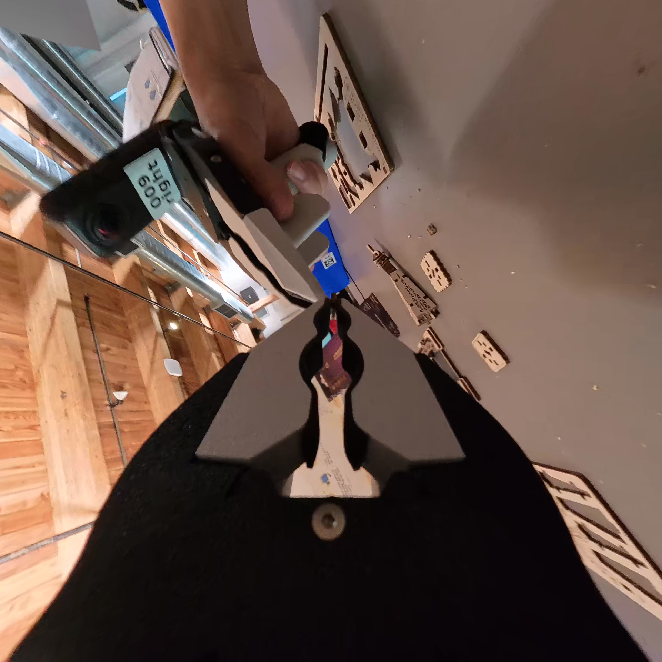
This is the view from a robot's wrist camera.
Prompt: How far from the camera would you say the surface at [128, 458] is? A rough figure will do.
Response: In this image, the depth of the surface at [128, 458] is roughly 298 cm.

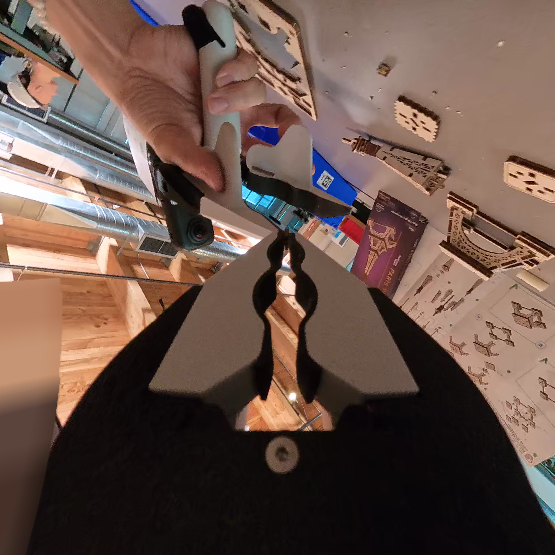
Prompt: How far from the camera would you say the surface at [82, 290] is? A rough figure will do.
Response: In this image, the depth of the surface at [82, 290] is roughly 365 cm.

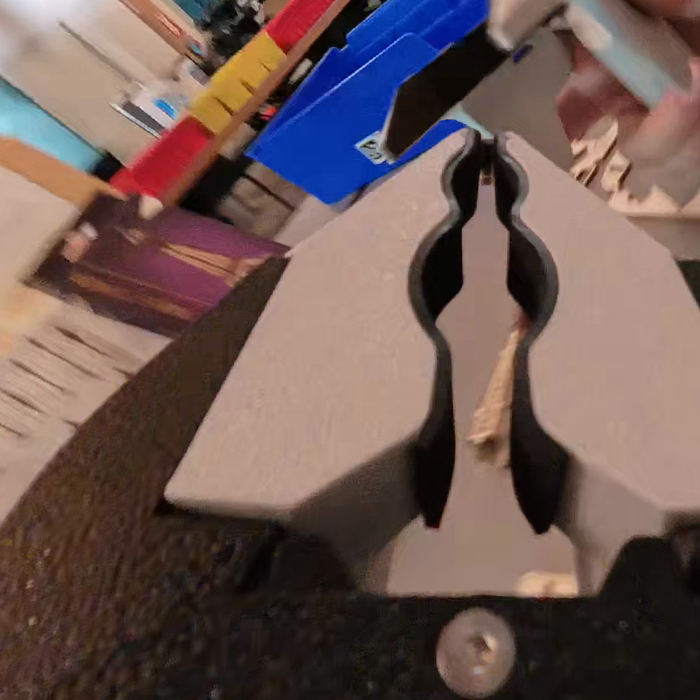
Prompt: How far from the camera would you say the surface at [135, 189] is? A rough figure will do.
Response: In this image, the depth of the surface at [135, 189] is roughly 186 cm.

